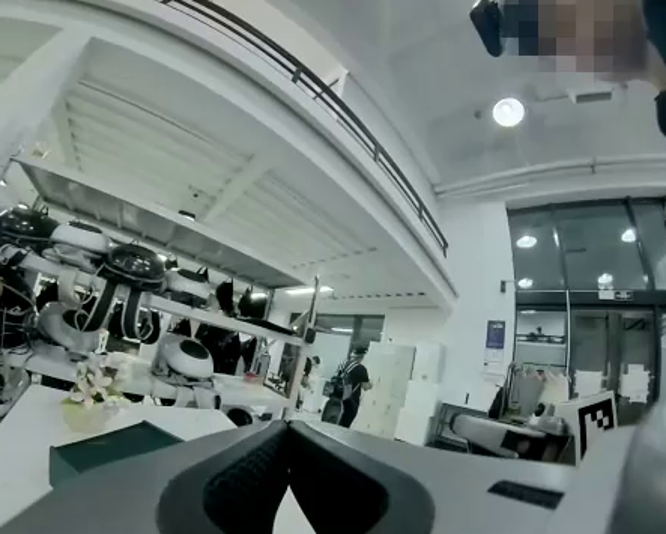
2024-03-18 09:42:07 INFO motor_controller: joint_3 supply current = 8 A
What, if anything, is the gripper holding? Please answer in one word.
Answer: Nothing.
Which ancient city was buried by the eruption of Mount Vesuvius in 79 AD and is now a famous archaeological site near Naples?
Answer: The ancient city was Pompeii.
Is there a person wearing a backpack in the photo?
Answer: Yes, there is.
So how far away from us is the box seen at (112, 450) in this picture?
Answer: 19 cm
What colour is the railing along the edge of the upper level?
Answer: Black.
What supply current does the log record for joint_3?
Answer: The log records a supply current of 8 A for joint_3.
